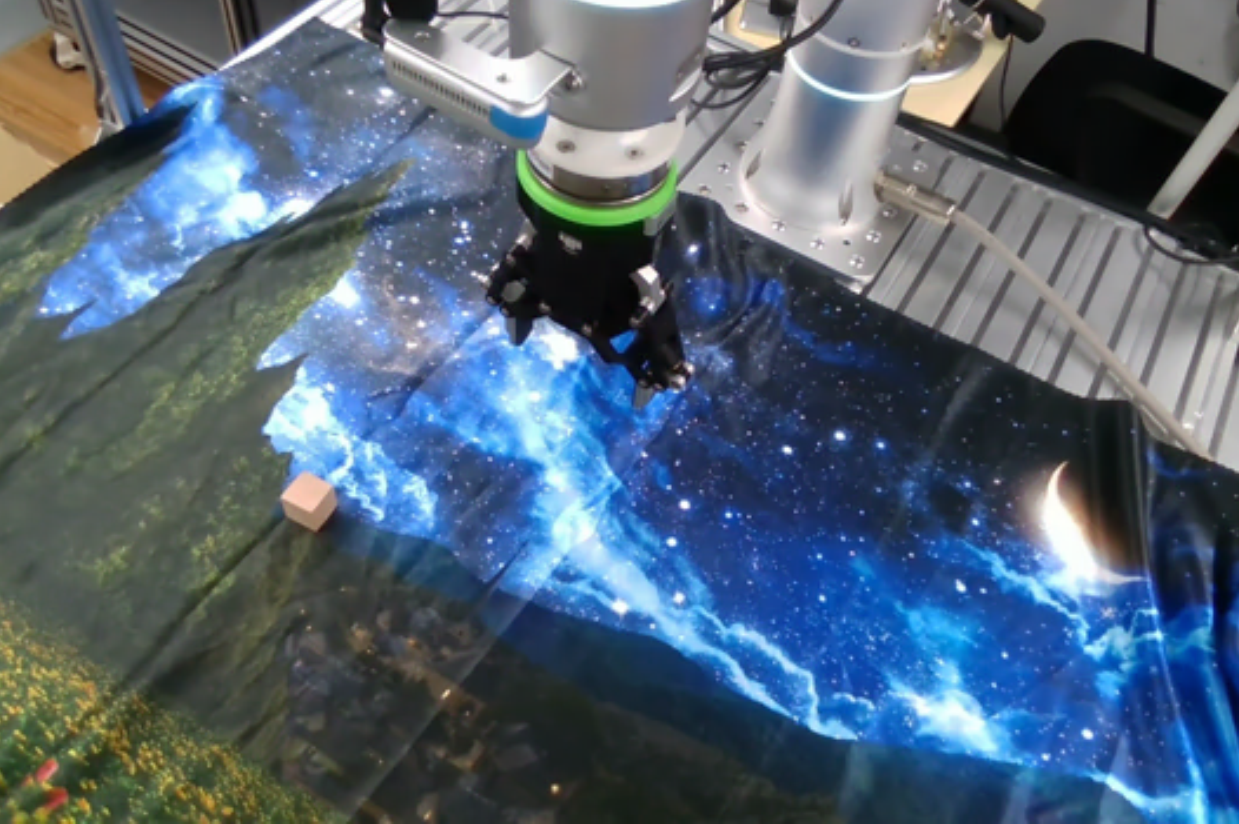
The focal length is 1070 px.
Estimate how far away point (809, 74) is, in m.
1.022
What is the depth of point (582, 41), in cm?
48.3
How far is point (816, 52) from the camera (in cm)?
100.3
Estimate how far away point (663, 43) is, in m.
0.491
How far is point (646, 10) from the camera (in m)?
0.481
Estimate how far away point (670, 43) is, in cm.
49.3
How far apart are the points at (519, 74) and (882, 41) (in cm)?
54.6
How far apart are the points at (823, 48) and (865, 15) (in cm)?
5.5
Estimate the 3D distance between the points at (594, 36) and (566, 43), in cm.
1.5
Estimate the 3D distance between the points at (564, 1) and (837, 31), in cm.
55.8
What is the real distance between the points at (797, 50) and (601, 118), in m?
0.575
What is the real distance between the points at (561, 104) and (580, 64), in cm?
2.7
